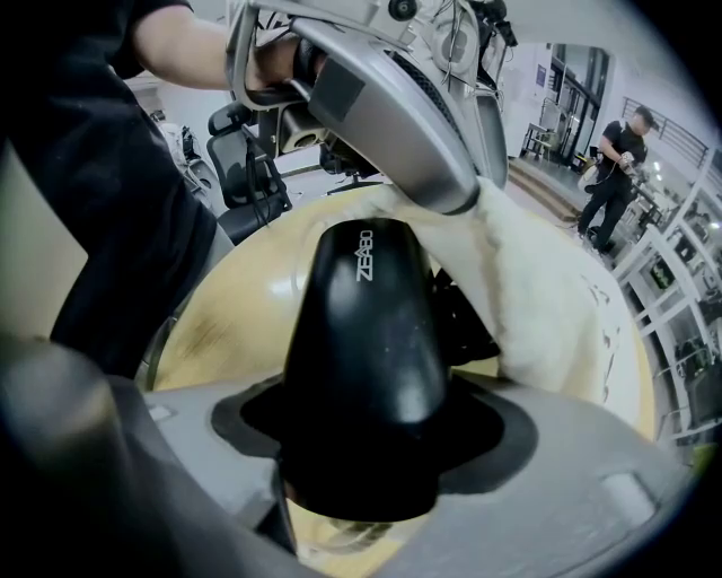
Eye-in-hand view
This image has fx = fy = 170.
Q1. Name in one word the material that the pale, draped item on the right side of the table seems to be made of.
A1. Fabric

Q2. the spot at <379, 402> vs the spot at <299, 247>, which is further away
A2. The spot at <299, 247> is the more distant one.

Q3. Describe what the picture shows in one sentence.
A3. A fisheye view over a round, light-coloured table shows a glossy black tapered part in front, a silver device with a person's hand in it near a pale cloth, and another person standing in the background.

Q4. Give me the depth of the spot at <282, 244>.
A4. Close to 187 mm.

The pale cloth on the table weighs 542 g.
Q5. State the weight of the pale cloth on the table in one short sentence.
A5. The pale cloth weighs 542 g.

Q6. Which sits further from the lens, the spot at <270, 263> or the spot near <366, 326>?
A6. The spot at <270, 263>.

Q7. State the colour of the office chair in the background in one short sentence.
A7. The office chair is black.

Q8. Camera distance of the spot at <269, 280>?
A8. The depth is 163 mm.

